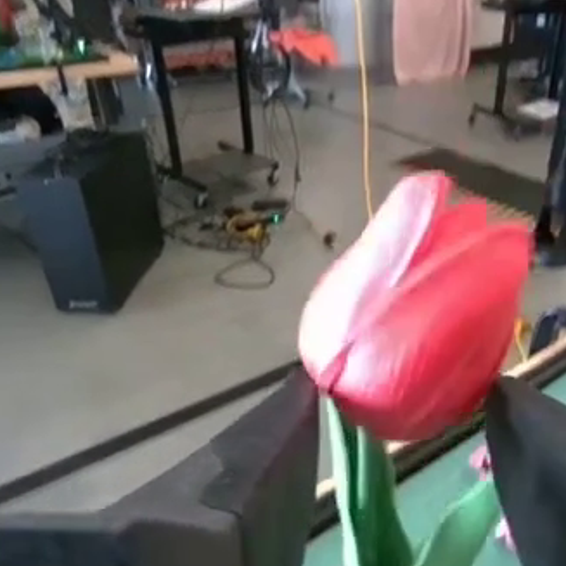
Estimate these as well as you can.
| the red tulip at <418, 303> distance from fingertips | 22 millimetres |
